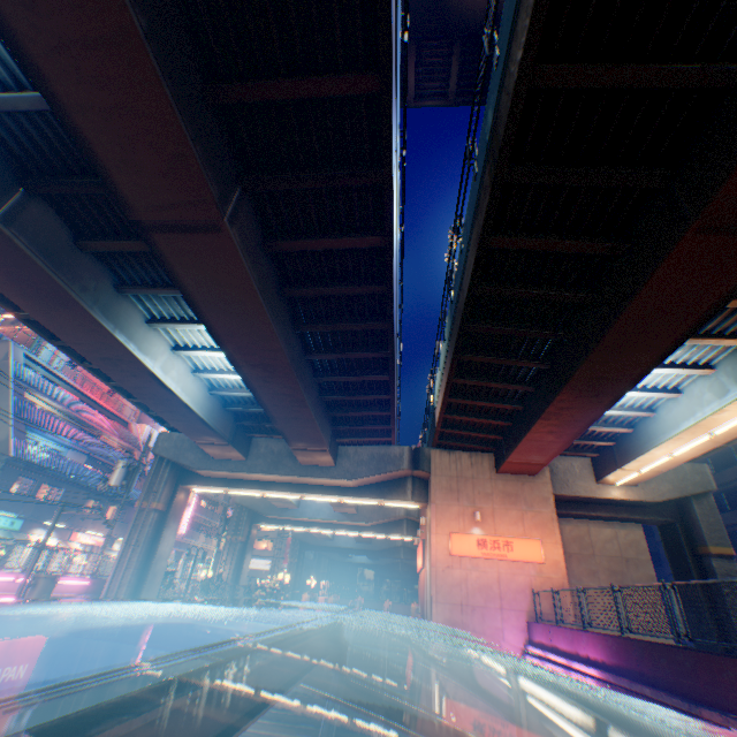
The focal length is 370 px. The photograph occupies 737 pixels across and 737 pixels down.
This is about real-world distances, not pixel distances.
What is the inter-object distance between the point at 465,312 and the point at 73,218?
37.2 ft

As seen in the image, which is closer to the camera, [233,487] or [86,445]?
[233,487]

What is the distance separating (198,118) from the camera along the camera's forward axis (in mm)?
6641

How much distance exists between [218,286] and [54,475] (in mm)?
29851

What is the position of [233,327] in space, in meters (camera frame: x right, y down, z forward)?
(-4.00, -1.21, 10.89)

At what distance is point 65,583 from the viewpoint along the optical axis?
18.7 meters

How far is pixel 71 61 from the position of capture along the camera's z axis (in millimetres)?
5492

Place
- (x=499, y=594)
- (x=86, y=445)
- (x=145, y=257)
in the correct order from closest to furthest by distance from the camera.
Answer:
(x=145, y=257)
(x=499, y=594)
(x=86, y=445)

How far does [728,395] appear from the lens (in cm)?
1213

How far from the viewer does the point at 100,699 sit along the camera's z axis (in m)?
17.8

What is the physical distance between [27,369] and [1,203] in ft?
98.8

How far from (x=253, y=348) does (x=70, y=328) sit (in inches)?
230

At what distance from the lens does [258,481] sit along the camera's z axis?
2288 centimetres

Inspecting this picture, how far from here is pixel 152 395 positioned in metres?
15.5

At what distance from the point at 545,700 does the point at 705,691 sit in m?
5.29

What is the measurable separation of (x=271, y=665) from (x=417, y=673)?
19.7 meters

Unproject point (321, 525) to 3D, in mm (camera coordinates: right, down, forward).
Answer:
(-4358, 14690, 34438)

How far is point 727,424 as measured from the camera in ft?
43.8

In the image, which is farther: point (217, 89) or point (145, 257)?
point (145, 257)

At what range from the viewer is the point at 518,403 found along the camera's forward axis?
16391 mm

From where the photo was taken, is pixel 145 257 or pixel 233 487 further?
pixel 233 487

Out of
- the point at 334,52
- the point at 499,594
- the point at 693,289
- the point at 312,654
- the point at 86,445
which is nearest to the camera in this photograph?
the point at 312,654

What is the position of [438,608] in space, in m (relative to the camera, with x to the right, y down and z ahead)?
(3.28, 11.30, 17.34)
